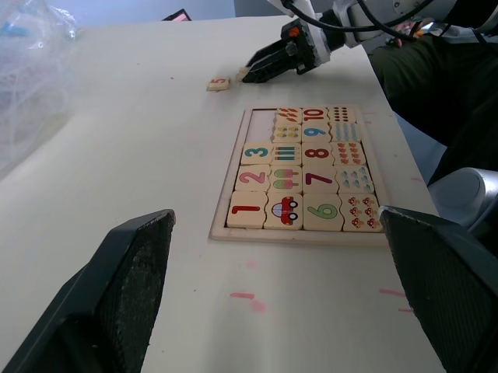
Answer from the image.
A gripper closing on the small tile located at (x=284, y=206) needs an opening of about 2.8 cm.
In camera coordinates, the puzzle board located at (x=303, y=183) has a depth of 25.5 cm.
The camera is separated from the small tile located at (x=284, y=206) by 23.7 cm.
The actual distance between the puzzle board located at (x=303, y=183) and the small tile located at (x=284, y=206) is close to 3.1 cm.
